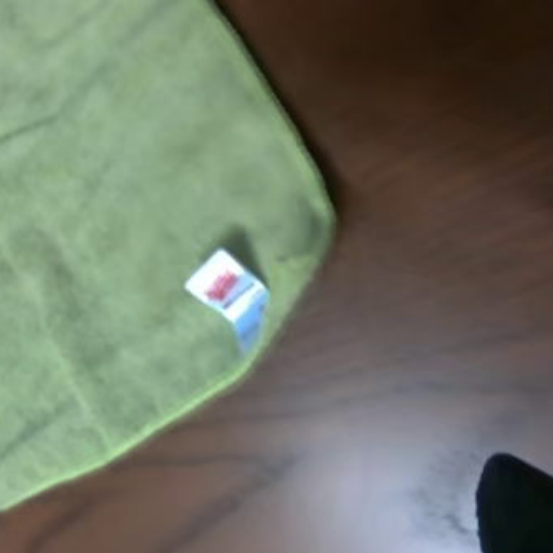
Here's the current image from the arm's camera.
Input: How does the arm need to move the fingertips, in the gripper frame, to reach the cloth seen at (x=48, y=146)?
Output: left 74 millimetres; up 33 millimetres; forward 172 millimetres
